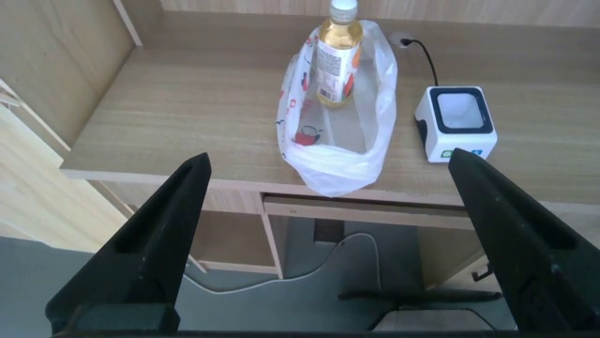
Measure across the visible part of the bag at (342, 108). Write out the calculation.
Actual size: about 19.1 cm
Opposite edges: (279, 107), (396, 110)
Size in pixels = sqrt((396 - 279)^2 + (110 - 107)^2) = 117 px
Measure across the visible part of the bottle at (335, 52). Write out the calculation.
Actual size: about 6.8 cm
Opposite edges: (318, 50), (359, 55)
Size in pixels = sqrt((359 - 318)^2 + (55 - 50)^2) = 41 px
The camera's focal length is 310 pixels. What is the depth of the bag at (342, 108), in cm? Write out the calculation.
Distance = focal length * actual size / size in pixels = 310 * 19.1 / 117 = 50.6 cm
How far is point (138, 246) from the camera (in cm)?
8.8
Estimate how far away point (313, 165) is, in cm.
42.4
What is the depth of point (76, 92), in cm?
55.7
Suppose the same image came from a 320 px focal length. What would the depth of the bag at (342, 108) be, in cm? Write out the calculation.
Distance = focal length * actual size / size in pixels = 320 * 19.1 / 117 = 52.2 cm
